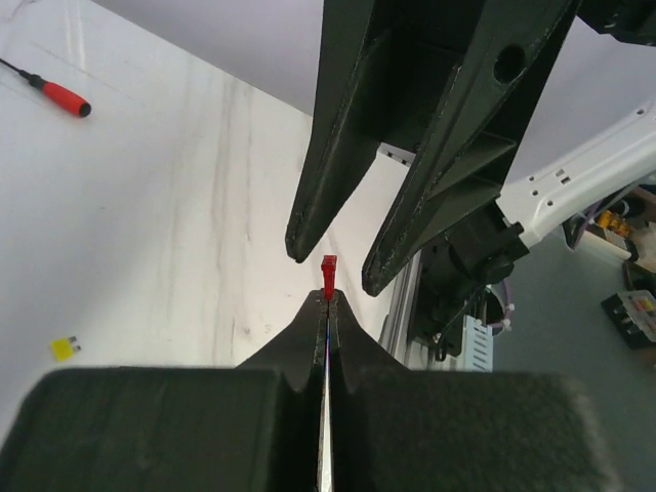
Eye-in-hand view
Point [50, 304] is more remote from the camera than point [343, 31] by 22.6 cm.
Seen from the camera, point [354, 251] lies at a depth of 53.5 cm.
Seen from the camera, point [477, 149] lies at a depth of 15.1 cm.
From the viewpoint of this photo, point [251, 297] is 43.8 cm away.
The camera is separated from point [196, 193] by 49.7 cm.
